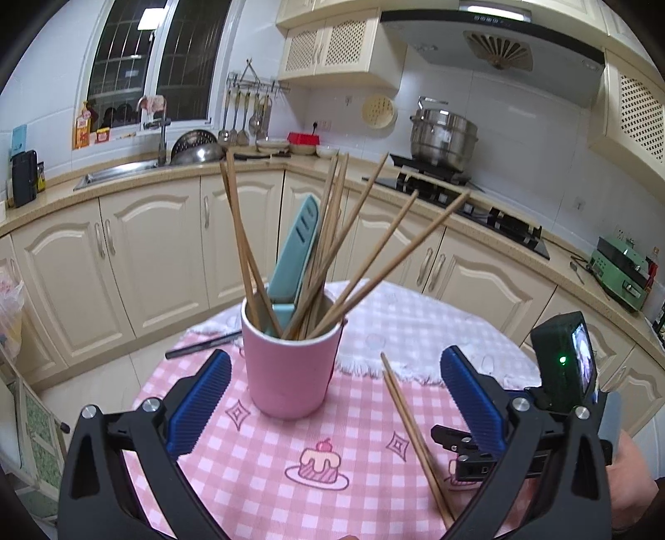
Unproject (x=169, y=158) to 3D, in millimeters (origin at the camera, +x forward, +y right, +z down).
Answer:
(1047, -883, -639)

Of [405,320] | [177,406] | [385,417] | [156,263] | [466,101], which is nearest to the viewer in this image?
[177,406]

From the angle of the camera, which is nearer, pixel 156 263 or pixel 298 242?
pixel 298 242

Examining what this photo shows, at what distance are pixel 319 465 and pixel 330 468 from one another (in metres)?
0.011

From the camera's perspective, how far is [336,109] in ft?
4.871

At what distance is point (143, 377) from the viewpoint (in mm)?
834

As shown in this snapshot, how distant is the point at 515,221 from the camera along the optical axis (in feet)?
2.545

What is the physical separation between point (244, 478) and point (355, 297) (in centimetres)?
18.1

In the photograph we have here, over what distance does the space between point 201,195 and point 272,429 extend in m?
0.976

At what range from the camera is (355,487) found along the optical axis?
6.54 inches

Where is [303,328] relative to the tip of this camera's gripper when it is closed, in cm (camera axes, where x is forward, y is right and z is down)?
(9.2, -2.8, 1.0)

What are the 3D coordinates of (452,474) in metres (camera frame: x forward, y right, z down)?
(0.174, 0.115, 0.192)

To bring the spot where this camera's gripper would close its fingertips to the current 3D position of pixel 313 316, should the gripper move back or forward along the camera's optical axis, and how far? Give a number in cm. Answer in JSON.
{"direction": "forward", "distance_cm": 9.2}

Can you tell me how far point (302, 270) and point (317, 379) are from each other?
3.72 inches

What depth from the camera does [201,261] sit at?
105.1 cm

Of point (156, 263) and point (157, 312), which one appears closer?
point (156, 263)

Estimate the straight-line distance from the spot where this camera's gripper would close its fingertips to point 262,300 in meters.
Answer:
0.105

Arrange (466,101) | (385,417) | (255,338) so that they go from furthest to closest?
(466,101)
(385,417)
(255,338)

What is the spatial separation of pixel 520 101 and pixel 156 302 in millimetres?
1969

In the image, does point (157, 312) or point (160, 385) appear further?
point (157, 312)

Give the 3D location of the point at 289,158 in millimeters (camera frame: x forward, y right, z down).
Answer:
(1315, -259, -674)

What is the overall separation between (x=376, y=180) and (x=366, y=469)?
0.948m

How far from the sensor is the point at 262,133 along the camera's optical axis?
1.491 m

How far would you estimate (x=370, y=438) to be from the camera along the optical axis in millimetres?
211

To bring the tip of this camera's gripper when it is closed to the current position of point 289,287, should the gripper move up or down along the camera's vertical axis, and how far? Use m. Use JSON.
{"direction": "up", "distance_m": 0.027}

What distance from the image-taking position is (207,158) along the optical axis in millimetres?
951

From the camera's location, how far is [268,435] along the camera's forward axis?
0.198m
